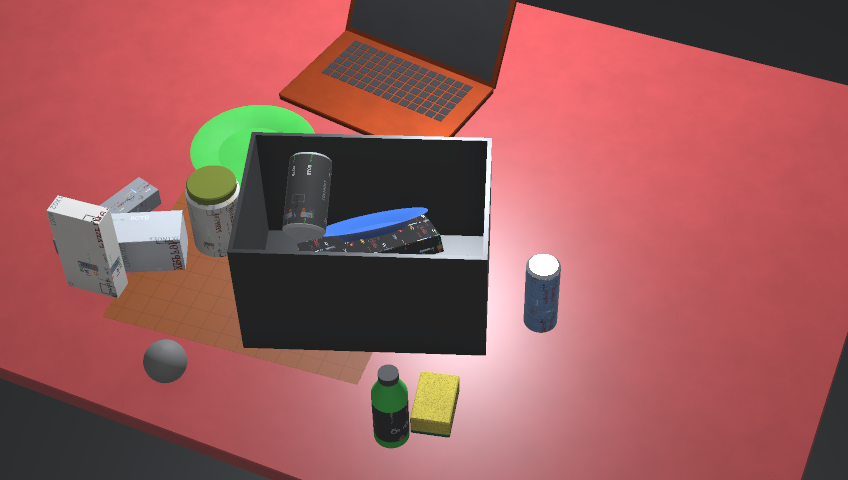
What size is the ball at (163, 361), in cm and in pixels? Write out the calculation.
Actual size: about 6.4 cm
Edges: (143, 361), (186, 361)
Apparent size = 186 - 143 = 43 px
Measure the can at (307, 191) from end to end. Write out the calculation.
Actual size: about 13.1 cm
Edges: (303, 238), (311, 152)
Apparent size = sqrt((311 - 303)^2 + (238 - 152)^2) = 86 px
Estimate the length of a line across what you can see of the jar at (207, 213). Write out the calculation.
Actual size: about 14.7 cm
Edges: (200, 250), (217, 165)
Apparent size = sqrt((217 - 200)^2 + (250 - 165)^2) = 87 px
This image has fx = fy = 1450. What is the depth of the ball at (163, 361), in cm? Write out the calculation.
Distance = focal length * actual size / apparent size = 1450 * 6.4 / 43 = 215.8 cm
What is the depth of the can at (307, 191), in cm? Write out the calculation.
Distance = focal length * actual size / apparent size = 1450 * 13.1 / 86 = 220.9 cm
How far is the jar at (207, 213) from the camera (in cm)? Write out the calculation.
Distance = focal length * actual size / apparent size = 1450 * 14.7 / 87 = 245.0 cm
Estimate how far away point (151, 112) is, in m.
2.668
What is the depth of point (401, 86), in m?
2.686
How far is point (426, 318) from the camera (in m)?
2.203
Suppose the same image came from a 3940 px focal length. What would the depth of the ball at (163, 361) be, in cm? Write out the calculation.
Distance = focal length * actual size / apparent size = 3940 * 6.4 / 43 = 586.4 cm
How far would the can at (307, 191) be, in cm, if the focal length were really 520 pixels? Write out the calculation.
Distance = focal length * actual size / apparent size = 520 * 13.1 / 86 = 79.2 cm
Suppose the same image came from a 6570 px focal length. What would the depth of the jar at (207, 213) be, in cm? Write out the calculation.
Distance = focal length * actual size / apparent size = 6570 * 14.7 / 87 = 1110.1 cm
